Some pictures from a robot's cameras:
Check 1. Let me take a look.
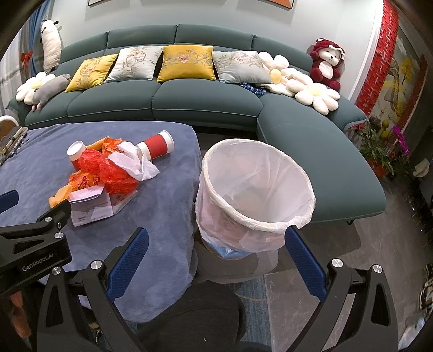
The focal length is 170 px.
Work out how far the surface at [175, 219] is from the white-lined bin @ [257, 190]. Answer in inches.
10.2 in
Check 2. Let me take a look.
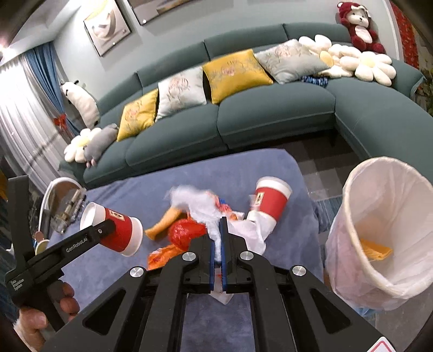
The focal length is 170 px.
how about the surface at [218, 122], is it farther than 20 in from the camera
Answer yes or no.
Yes
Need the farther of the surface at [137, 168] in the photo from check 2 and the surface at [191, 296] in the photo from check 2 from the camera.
The surface at [137, 168] in the photo from check 2
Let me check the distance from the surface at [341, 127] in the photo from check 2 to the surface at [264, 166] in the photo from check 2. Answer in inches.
25.5 in
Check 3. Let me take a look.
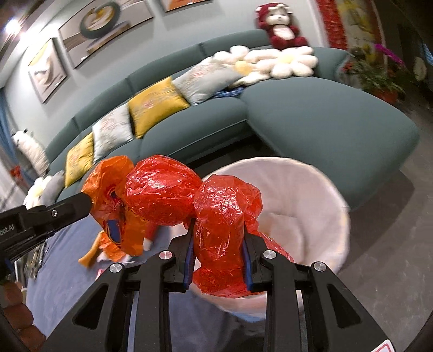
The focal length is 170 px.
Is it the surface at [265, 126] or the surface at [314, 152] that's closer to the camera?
The surface at [314, 152]
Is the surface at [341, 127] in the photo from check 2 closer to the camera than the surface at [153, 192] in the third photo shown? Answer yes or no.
No
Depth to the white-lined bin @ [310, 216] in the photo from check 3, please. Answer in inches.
10.5 in
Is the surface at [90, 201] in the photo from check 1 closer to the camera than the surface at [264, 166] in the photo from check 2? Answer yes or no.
Yes
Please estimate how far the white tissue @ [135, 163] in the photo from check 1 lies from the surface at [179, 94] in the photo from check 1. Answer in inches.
30.3 in
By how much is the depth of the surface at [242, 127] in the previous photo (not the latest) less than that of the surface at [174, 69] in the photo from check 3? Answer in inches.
13.4 in
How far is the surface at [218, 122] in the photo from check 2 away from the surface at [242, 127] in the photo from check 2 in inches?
5.3 in
